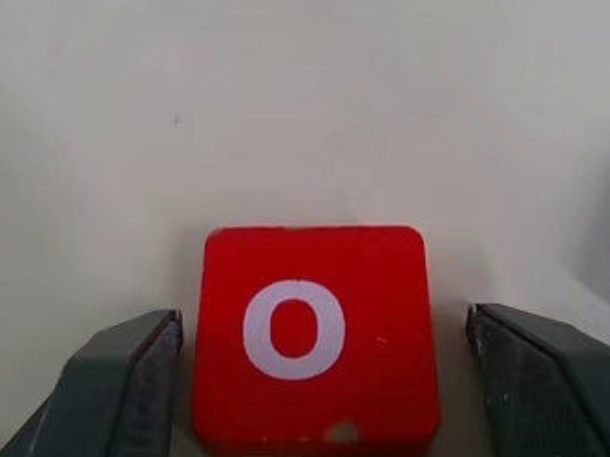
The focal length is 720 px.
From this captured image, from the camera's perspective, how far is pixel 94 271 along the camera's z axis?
115 mm

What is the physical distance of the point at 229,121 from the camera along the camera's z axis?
131mm

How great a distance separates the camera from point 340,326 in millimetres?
96

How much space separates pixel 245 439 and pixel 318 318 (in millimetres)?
19

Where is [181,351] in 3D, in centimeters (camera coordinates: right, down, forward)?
(-1.9, 1.9, 11.0)

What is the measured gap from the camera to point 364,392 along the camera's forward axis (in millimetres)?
91

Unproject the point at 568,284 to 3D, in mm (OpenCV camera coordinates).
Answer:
(41, 9, 112)

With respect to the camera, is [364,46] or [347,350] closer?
[347,350]

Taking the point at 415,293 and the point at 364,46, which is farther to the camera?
the point at 364,46

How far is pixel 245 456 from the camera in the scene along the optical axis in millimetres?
97

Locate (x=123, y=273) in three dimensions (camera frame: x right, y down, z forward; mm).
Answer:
(-29, 7, 115)

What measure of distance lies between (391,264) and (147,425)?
0.039m

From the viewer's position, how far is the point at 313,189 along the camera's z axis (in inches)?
4.83

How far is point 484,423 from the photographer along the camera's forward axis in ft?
0.331

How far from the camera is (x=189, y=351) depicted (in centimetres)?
11.1

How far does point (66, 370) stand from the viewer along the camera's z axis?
8.0cm

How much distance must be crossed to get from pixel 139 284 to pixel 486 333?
54 mm

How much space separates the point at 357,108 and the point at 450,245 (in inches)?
1.24
